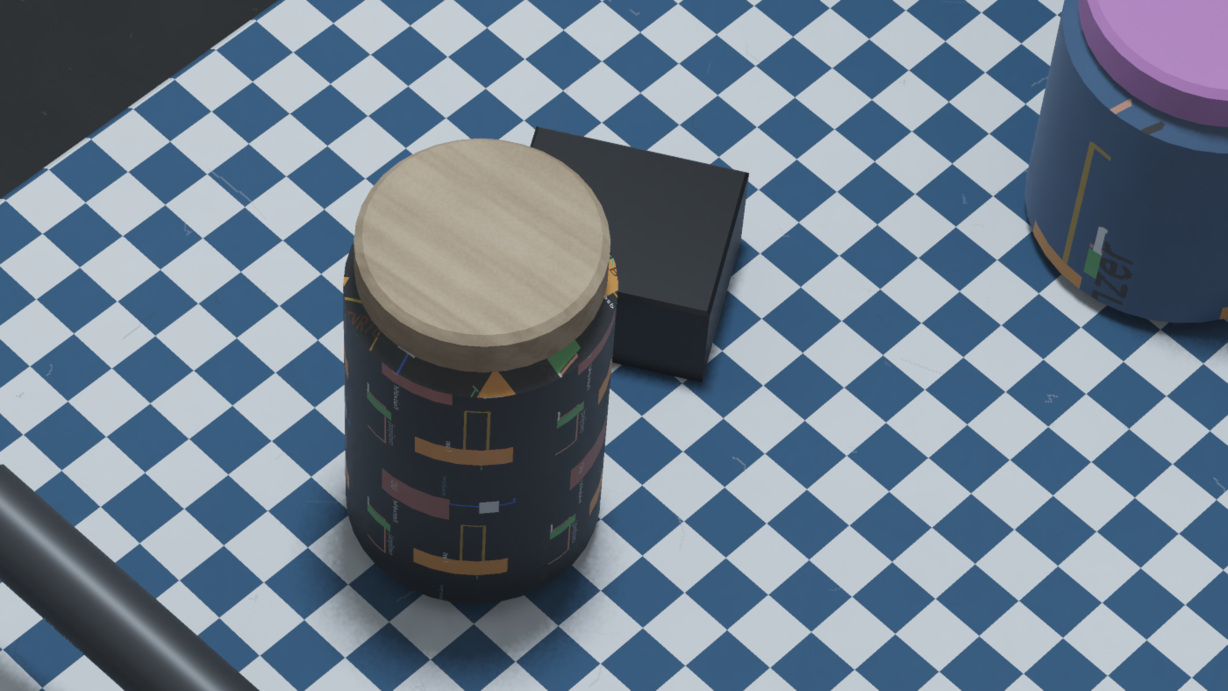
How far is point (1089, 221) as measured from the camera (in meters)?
1.13

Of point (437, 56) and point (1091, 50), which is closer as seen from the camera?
point (1091, 50)

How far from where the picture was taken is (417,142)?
118.2 centimetres

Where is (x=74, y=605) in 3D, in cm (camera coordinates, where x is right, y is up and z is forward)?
(-13.1, -6.3, 101.5)

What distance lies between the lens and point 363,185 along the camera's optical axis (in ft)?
3.85

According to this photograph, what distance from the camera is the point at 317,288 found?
115.2 centimetres

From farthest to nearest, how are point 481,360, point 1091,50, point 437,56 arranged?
point 437,56, point 1091,50, point 481,360

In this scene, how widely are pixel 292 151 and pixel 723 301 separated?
0.13 m

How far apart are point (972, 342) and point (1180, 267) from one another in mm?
62

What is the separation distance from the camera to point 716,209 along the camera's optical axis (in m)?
1.13

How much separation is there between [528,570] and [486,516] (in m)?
0.03

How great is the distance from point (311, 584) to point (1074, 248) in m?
0.23

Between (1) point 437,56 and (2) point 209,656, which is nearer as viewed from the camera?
(2) point 209,656

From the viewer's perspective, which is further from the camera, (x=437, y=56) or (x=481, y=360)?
(x=437, y=56)

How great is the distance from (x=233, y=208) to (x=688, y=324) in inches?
5.48

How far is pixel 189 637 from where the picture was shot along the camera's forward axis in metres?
1.02

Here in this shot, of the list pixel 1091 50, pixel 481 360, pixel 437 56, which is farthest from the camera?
pixel 437 56

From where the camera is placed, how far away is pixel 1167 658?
1.10 m

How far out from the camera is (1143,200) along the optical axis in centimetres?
111.1

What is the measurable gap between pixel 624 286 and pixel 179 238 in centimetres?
13.2

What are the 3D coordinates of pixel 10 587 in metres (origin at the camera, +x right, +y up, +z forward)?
(-0.148, -0.060, 1.025)

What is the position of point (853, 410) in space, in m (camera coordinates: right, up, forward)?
(0.066, -0.018, 1.137)

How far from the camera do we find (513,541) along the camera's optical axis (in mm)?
1067
